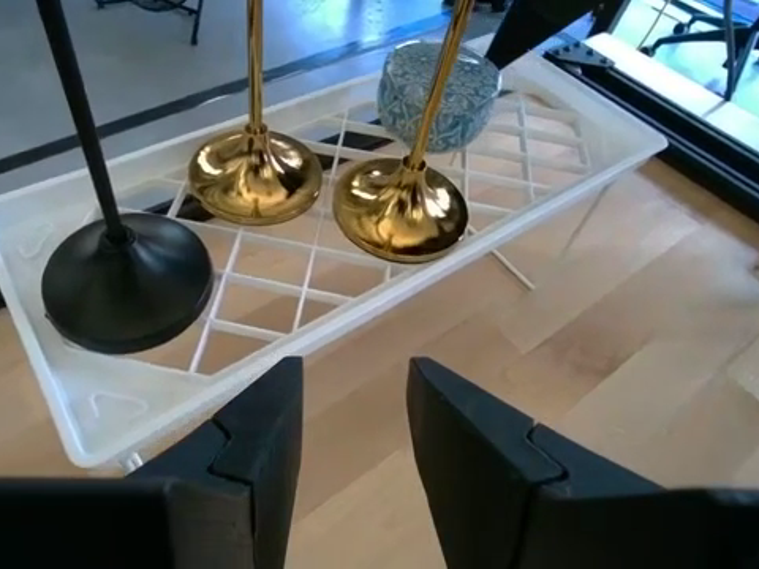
(1) If the white rack at (571, 144) slid sideways at a constant speed, which way, left or right, would get it out of the photo sooner?
Solution: right
(2) If the camera pans left, does the white rack at (571, 144) leave the frame earlier or later than whatever is at the centre right now?
Solution: earlier
(3) Which way should the camera pan to bring the matte black holder at (128, 275) to the middle of the frame: right or left?
Solution: left
